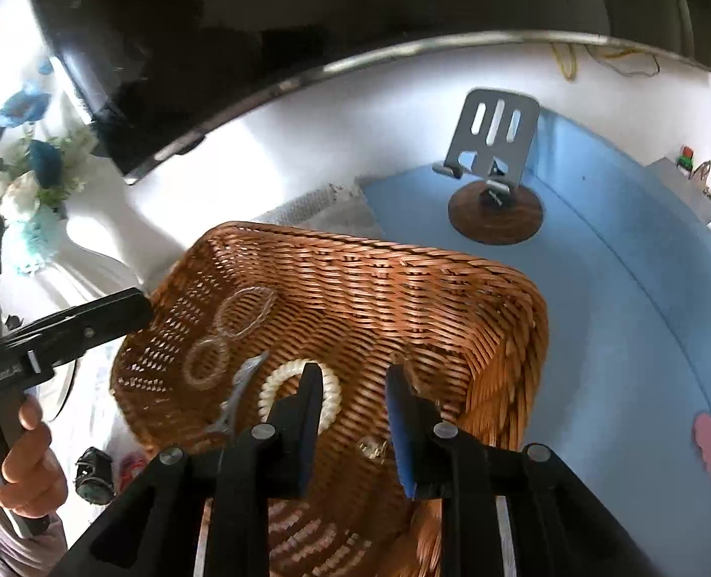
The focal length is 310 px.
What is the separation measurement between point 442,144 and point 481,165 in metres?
0.135

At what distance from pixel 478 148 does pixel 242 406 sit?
0.859 ft

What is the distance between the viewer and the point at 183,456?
0.064 metres

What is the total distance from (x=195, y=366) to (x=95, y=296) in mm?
178

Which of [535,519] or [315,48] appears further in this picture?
[315,48]

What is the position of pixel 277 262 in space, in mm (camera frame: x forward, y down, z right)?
(249, -21, -64)

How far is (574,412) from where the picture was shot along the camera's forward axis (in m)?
0.145

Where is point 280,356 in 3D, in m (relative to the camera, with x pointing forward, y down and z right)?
(0.209, 0.048, -0.053)

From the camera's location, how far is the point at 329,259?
0.692ft

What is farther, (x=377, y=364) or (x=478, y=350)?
(x=377, y=364)

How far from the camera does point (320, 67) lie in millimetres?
165

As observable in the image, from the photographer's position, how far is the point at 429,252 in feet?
0.556

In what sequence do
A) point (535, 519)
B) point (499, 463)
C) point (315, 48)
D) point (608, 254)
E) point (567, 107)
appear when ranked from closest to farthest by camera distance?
point (535, 519)
point (499, 463)
point (315, 48)
point (608, 254)
point (567, 107)

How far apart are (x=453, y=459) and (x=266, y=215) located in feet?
1.115

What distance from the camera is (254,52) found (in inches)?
5.83

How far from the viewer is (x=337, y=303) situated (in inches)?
8.99

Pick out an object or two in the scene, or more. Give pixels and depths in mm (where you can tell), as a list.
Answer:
- metal phone stand (494, 174): 211 mm
- clear bead bracelet (247, 311)
- silver hair clip (234, 402): 193 mm
- brown wicker basket (405, 290): 187 mm
- cream coil band (332, 392)
- blue mat (631, 311)

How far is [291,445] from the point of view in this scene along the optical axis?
74 mm
